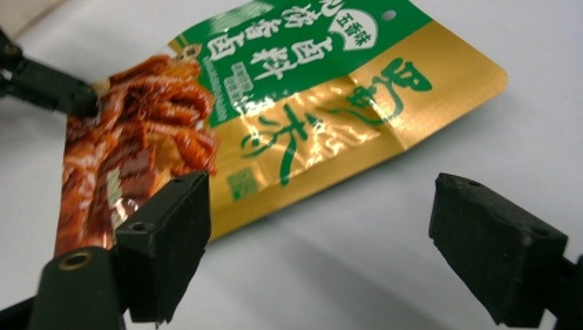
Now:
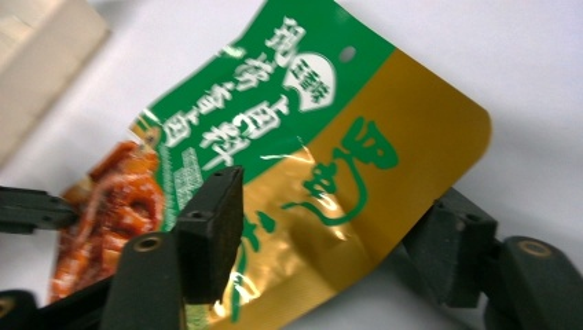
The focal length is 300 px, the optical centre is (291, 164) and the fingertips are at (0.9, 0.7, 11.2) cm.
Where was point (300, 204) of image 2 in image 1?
[343, 110]
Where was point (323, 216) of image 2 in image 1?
[364, 118]
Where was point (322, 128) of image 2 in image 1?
[364, 63]
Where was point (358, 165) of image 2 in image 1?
[396, 88]
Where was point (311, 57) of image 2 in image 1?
[356, 12]
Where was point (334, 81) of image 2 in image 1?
[376, 32]
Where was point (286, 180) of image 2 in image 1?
[331, 93]
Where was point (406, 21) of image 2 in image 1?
out of view
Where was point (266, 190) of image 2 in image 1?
[313, 99]
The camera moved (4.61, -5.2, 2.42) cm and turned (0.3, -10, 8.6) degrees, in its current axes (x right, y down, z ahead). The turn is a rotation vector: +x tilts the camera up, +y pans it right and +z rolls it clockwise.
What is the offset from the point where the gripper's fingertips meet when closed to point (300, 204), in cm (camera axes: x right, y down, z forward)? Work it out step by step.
Match in image 1: (343, 110)
Lens distortion: small
Without the rotation = (343, 110) rotated by (-0.3, 10, -8.6) degrees = (390, 98)
Disparity in y = 98 - 204 = -106 px
Pixels from centre = 98 - 164 = -66 px
Depth = (focal length × move down - pixels from centre × move ahead) / disparity = (300 × (-5.2) - (-66) × 2.42) / (-106) = (-1560 - (-159.72)) / (-106) = -1400.28 / (-106) = 13.2 cm
Right of the camera = (x - centre x) × depth / focal length = (300 - 291) × 13.2 / 300 = 0.4 cm
Down from the camera = (y - centre y) × depth / focal length = (204 - 164) × 13.2 / 300 = 1.8 cm
From the fingertips = (right, down, depth) - fingertips = (0.4, 1.8, 13.2) - (0.9, 0.7, 11.2) = (-0.5, 1.1, 2.0) cm
Is that point where the fingertips would close? no
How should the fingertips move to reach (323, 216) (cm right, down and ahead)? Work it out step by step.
Match in image 1: (364, 118)
Lens distortion: small
Without the rotation = (364, 118) rotated by (-0.3, 10, -8.6) degrees = (414, 102)
Disparity in y = 102 - 216 = -114 px
Pixels from centre = 102 - 164 = -62 px
Depth = (focal length × move down - pixels from centre × move ahead) / disparity = (300 × (-5.2) - (-62) × 2.42) / (-114) = (-1560 - (-150.04)) / (-114) = -1409.96 / (-114) = 12.4 cm
Right of the camera = (x - centre x) × depth / focal length = (323 - 291) × 12.4 / 300 = 1.3 cm
Down from the camera = (y - centre y) × depth / focal length = (216 - 164) × 12.4 / 300 = 2.1 cm
From the fingertips = (right, down, depth) - fingertips = (1.3, 2.1, 12.4) - (0.9, 0.7, 11.2) = (0.4, 1.4, 1.2) cm
Is that point where the fingertips would close? maybe
